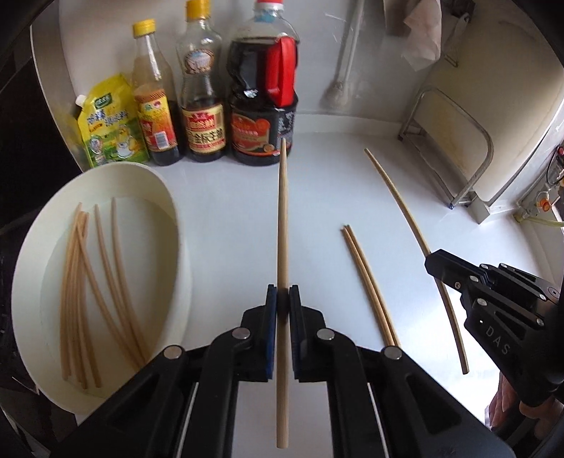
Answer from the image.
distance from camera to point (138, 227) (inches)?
9.0
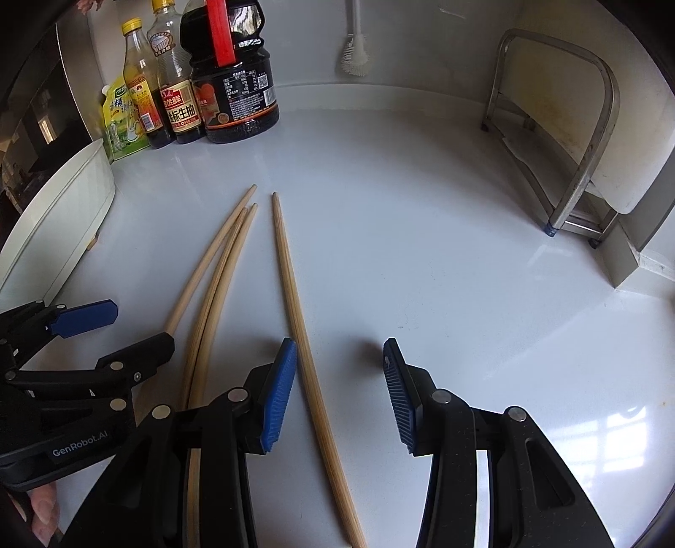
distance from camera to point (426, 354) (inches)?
4.9
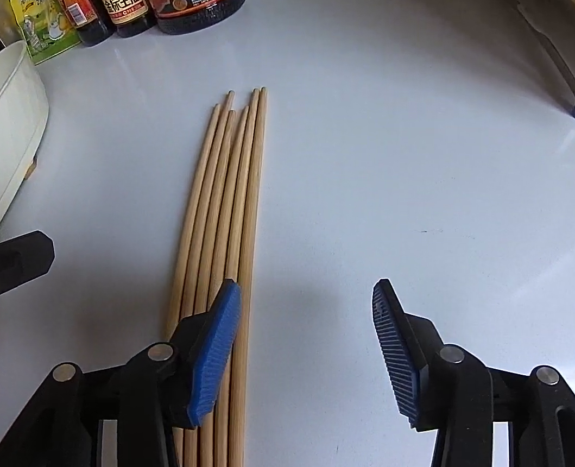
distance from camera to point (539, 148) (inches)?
6.4
